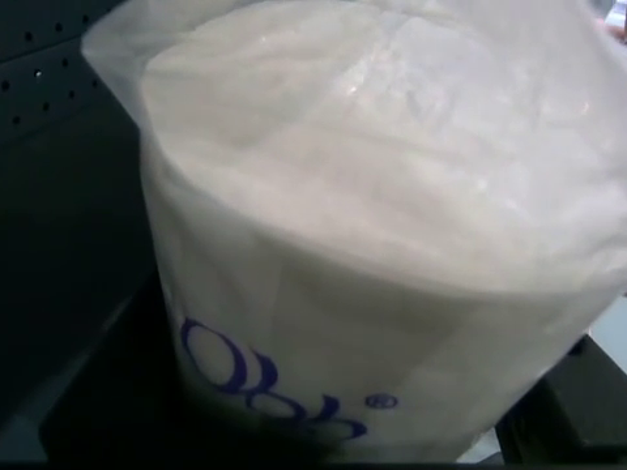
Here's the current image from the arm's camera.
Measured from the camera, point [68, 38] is 302 mm away.
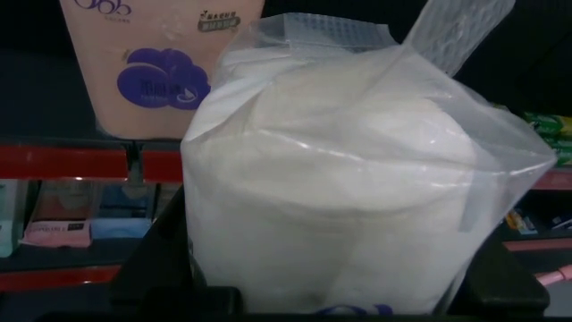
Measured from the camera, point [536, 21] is 630 mm away.
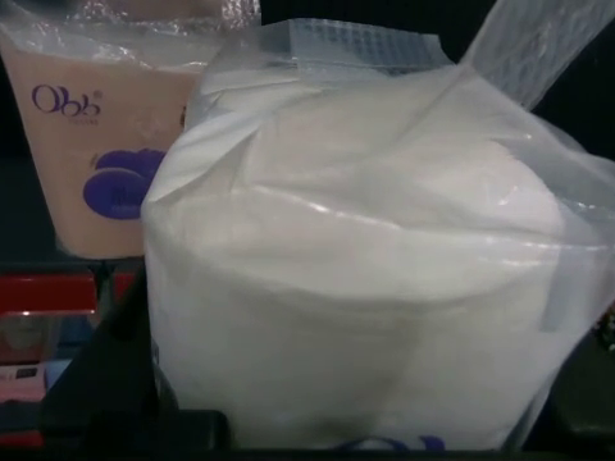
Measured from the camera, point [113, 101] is 237 mm away.
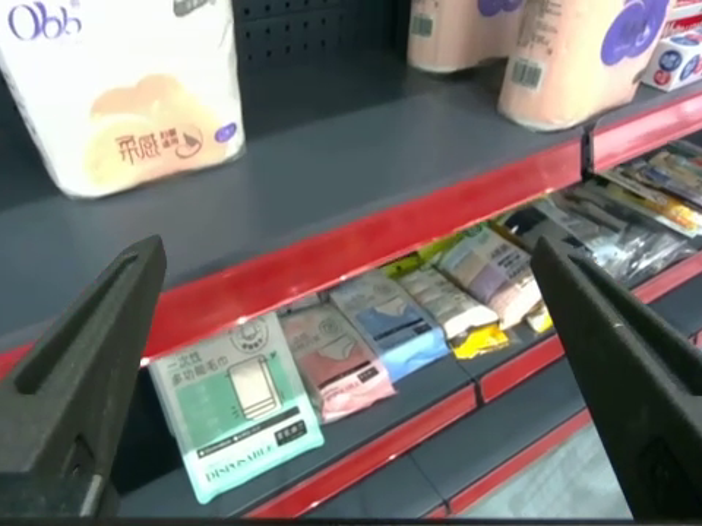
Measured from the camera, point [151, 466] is 632 mm away.
